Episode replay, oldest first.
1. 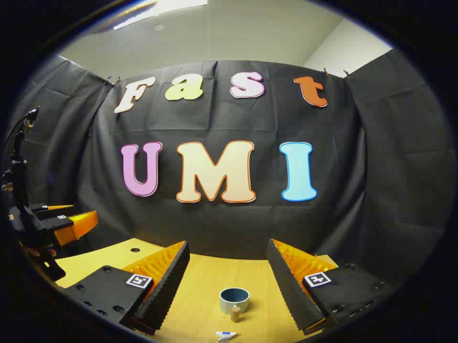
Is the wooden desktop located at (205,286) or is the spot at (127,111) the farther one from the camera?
the spot at (127,111)

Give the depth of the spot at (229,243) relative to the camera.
26.2 in

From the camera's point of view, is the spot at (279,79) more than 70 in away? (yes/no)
no

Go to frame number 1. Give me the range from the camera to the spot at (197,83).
30.0 in

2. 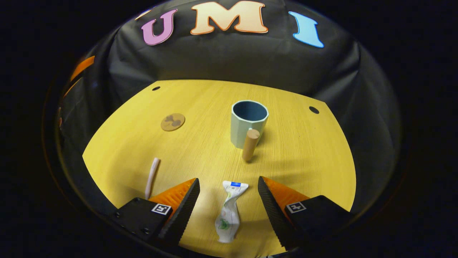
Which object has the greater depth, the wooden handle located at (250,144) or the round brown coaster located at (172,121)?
the round brown coaster

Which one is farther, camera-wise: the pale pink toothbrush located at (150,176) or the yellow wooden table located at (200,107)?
the yellow wooden table

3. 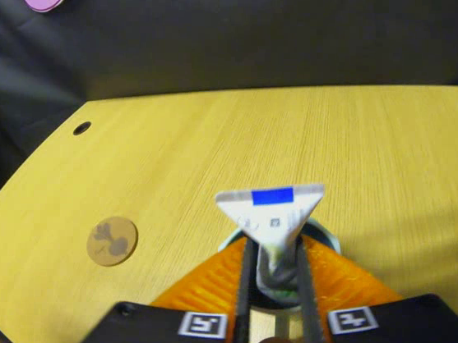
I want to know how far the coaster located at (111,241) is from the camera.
12.4 in

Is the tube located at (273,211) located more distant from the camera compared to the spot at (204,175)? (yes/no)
no

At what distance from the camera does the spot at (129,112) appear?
23.2 in

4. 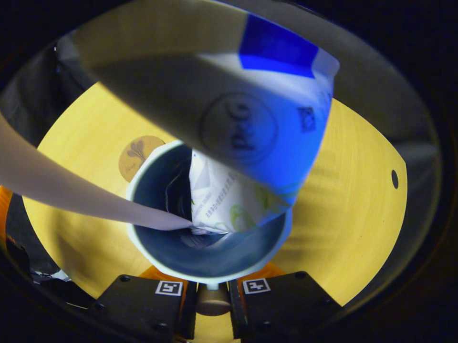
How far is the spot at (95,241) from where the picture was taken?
5.0 in

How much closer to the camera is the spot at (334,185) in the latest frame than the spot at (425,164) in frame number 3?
3.2 in

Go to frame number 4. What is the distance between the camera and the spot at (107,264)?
4.6 in

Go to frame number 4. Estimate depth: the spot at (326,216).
6.4 in

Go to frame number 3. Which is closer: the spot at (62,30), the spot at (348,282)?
the spot at (348,282)

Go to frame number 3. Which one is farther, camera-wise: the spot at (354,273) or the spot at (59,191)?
the spot at (59,191)

